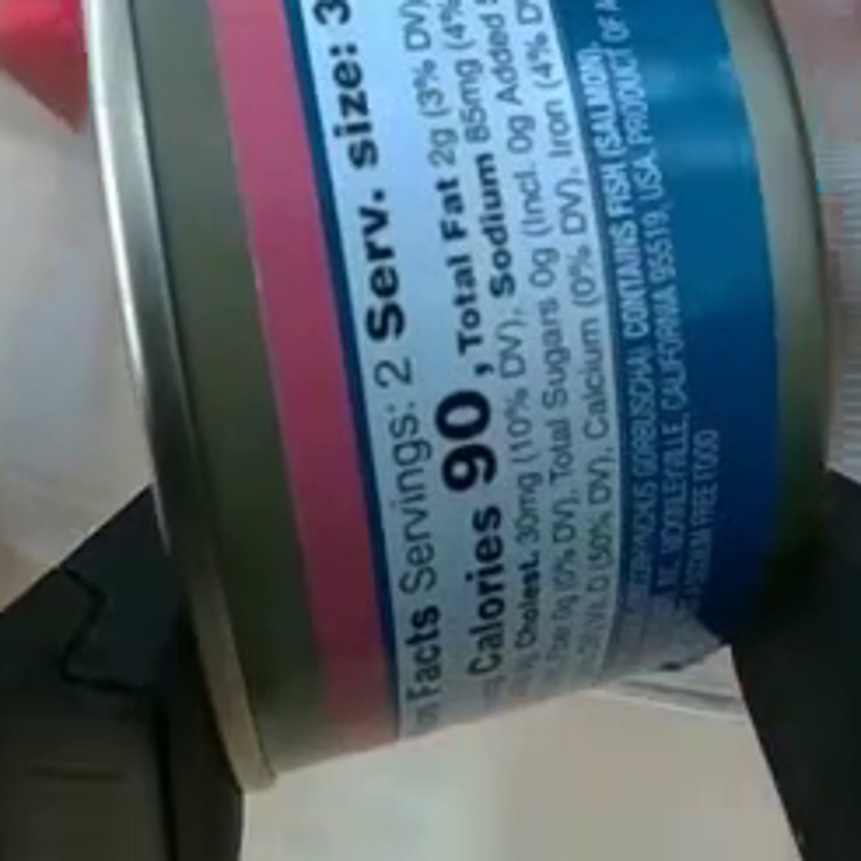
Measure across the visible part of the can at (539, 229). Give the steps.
True size: about 4.5 cm
Opposite edges: (127, 305), (808, 180)
Apparent size = sqrt((808 - 127)^2 + (305 - 180)^2) = 692 px
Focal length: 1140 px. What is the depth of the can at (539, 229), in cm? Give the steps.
Depth = focal length * true size / apparent size = 1140 * 4.5 / 692 = 7.4 cm
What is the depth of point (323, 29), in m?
0.07
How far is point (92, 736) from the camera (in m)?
0.06
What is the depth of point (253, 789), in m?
0.08
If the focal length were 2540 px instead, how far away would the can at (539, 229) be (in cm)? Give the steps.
Depth = focal length * true size / apparent size = 2540 * 4.5 / 692 = 16.5 cm
